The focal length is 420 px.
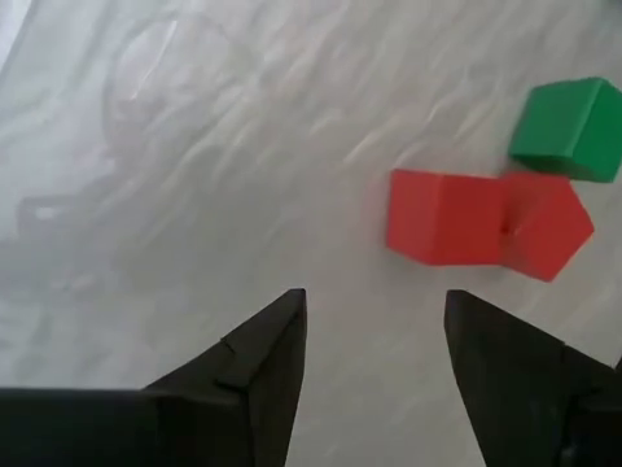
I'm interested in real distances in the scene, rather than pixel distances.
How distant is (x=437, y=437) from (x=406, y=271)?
9.3cm

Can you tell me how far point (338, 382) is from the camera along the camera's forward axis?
0.177m

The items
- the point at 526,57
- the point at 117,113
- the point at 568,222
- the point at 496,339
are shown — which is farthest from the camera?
the point at 526,57

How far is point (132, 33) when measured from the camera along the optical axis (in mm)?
124

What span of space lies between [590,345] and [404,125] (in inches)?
6.88

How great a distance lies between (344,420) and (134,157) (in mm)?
136

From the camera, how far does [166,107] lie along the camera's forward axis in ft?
0.432

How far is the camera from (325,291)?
165mm

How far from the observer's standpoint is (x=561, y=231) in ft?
0.497

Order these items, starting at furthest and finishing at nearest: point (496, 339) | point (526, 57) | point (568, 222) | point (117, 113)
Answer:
point (526, 57) → point (568, 222) → point (117, 113) → point (496, 339)

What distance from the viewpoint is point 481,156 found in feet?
0.575

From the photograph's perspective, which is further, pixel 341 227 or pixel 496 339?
pixel 341 227

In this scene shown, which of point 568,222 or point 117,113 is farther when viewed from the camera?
point 568,222

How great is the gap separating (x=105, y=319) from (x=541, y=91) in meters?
0.186

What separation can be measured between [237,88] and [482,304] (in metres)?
0.099

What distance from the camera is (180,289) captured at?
0.146 metres

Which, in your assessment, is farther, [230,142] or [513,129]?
[513,129]

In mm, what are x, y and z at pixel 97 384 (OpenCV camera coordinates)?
(-72, 51, 143)

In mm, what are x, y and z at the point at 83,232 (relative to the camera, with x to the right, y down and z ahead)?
(-70, 0, 132)

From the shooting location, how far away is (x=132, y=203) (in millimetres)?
134

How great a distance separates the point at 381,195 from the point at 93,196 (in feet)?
0.328

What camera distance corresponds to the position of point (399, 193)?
0.509ft

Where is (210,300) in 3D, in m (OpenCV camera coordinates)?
(-0.035, 0.024, 0.150)
